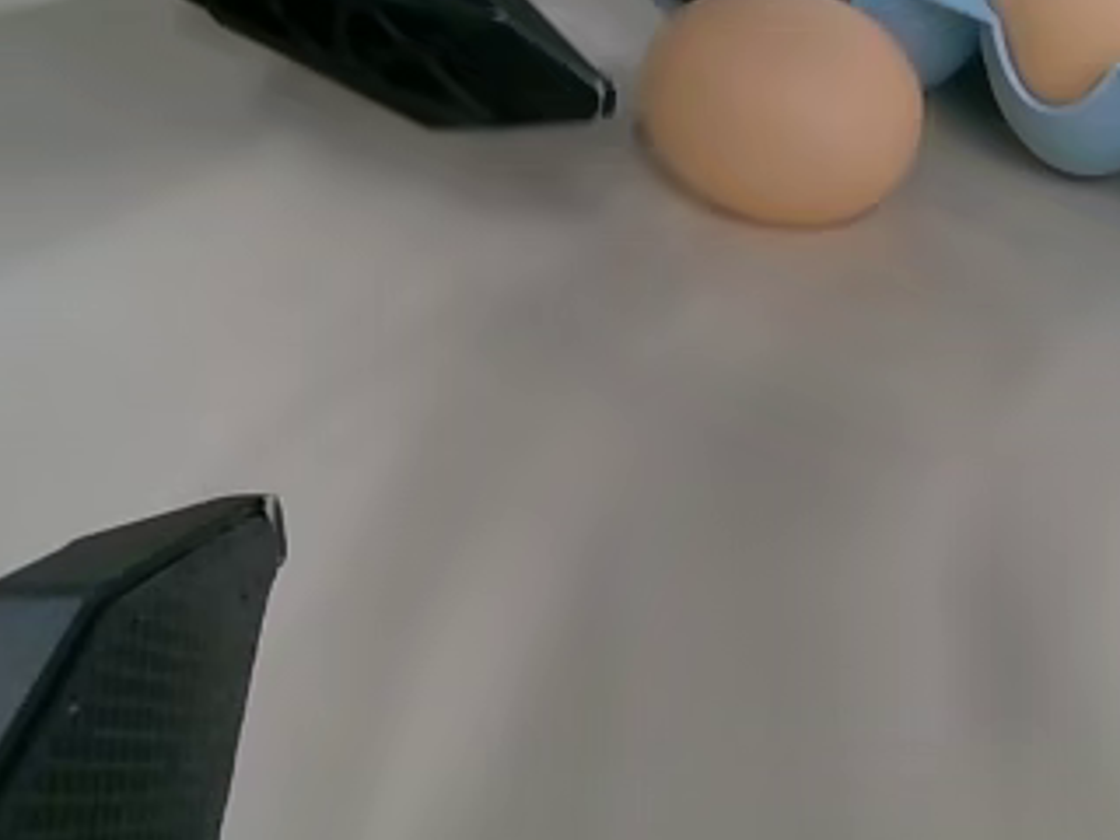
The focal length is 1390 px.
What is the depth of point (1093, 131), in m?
0.248
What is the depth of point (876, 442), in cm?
20.6
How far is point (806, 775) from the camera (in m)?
0.160
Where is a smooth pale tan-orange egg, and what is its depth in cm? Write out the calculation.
Location: (775, 92)
Edge pixels: (645, 60), (914, 150)
Span in the image = √((914 - 645)² + (150 - 60)²) = 284 px
True span ≈ 5.0 cm
Distance from the camera = focal length · true span / span in the image = 1390 · 5.0 / 284 = 24.5 cm
